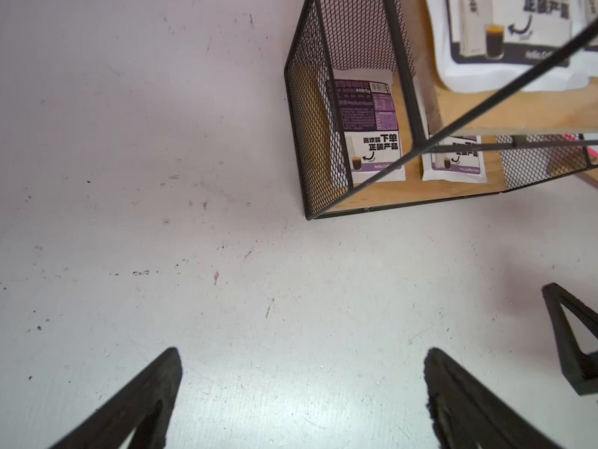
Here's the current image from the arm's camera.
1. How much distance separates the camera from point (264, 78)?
approximately 269 millimetres
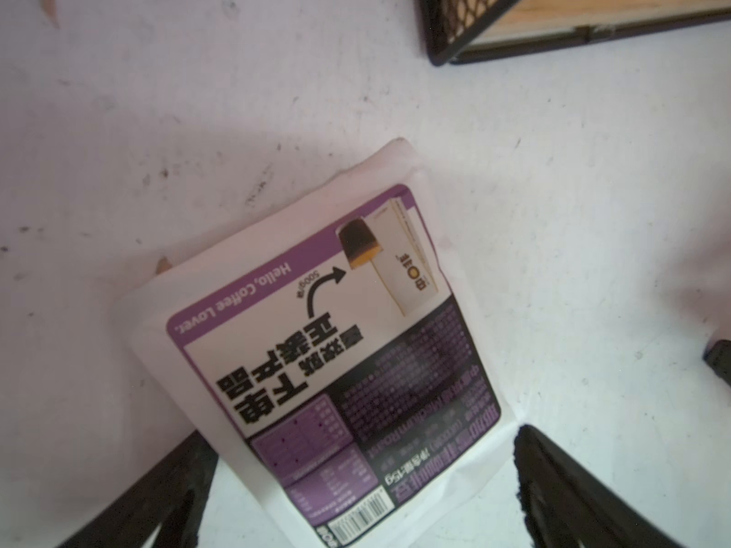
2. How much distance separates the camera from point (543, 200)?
approximately 124 millimetres
